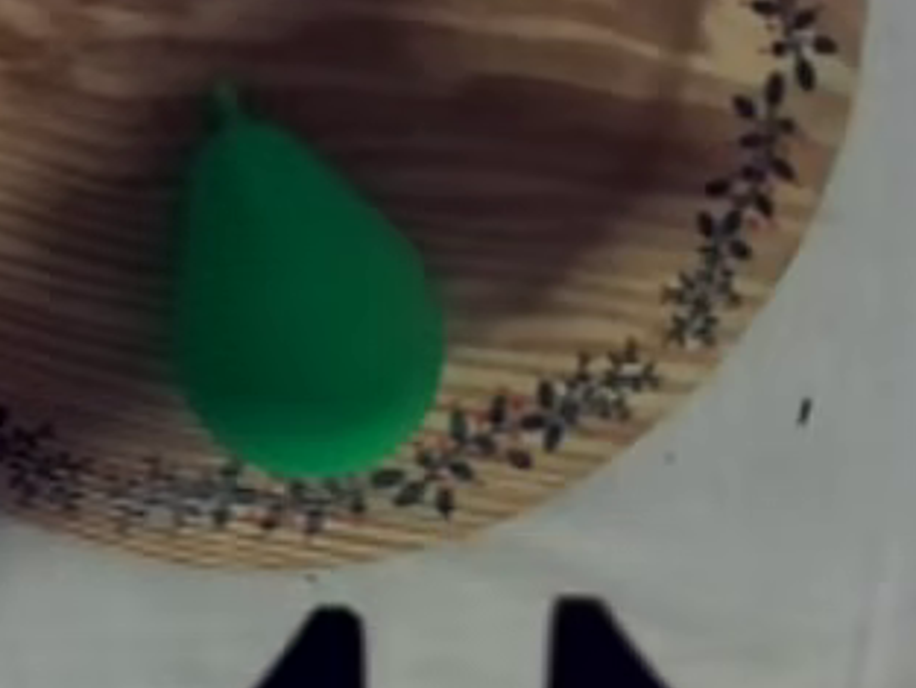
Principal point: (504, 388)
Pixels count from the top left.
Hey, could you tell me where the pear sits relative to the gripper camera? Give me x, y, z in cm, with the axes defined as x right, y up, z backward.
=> [-4.0, 1.4, -22.8]
